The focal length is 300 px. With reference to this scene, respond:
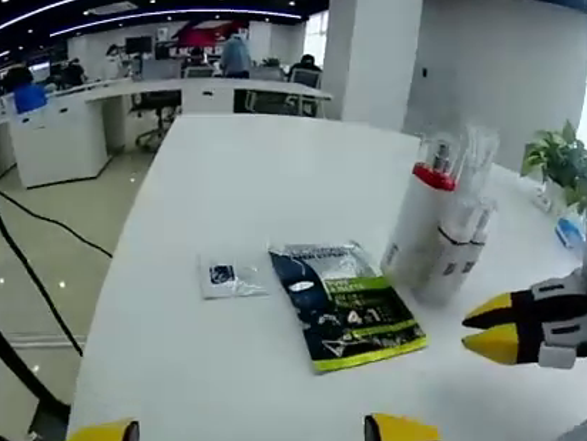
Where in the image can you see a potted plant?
(564,166)

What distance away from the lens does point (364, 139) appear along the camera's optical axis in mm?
885

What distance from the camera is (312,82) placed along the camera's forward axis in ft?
10.619

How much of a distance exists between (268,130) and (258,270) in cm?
58.6

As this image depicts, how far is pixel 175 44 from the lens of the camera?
373.7 cm

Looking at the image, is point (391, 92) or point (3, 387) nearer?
point (3, 387)

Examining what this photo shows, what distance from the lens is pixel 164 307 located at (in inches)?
8.89

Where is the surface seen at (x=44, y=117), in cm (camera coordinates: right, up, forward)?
(-184.3, 94.4, 166.7)

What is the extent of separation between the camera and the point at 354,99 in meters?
2.542

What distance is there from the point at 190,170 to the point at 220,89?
1.886m

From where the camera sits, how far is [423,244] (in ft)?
0.908

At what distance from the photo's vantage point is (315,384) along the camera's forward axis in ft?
0.617

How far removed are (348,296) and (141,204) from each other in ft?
0.946

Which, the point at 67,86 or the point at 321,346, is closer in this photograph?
the point at 321,346

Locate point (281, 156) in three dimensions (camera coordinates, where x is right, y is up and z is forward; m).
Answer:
(-0.022, 0.131, 0.604)

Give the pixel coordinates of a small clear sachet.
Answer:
(230,277)

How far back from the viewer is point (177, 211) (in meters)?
0.363

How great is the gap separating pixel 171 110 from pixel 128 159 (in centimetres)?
85.4
